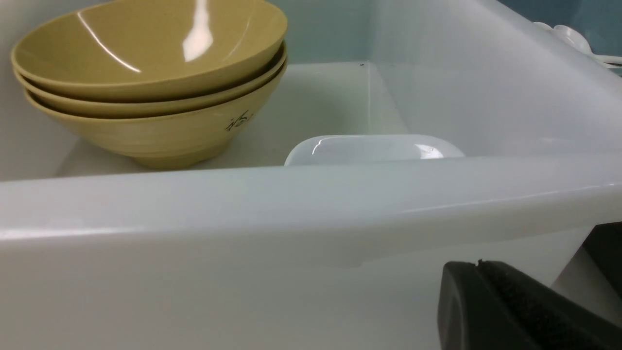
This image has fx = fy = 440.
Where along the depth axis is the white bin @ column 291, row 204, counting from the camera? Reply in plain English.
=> Depth: 0.132 m.
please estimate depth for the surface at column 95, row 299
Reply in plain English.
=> I'd estimate 0.137 m.
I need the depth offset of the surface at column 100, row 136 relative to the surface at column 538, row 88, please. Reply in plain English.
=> Roughly 0.078 m farther from the camera.
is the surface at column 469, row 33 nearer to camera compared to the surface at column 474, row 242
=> No
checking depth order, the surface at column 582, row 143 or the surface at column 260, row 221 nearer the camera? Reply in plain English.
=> The surface at column 260, row 221, by the look of it.
